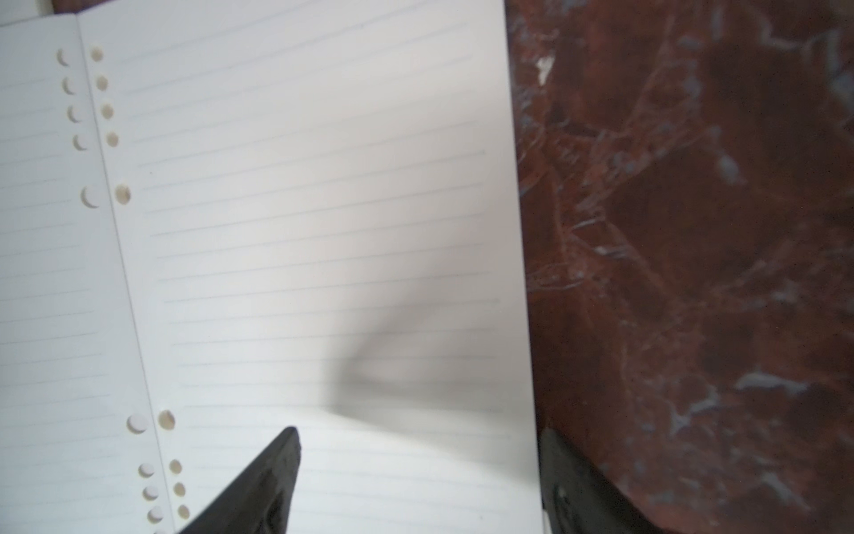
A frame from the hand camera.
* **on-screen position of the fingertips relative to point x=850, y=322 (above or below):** Below
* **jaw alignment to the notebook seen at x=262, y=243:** Left 55 millimeters / up 48 millimeters
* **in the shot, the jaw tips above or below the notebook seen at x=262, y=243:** Below
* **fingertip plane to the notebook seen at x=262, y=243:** 34 millimeters
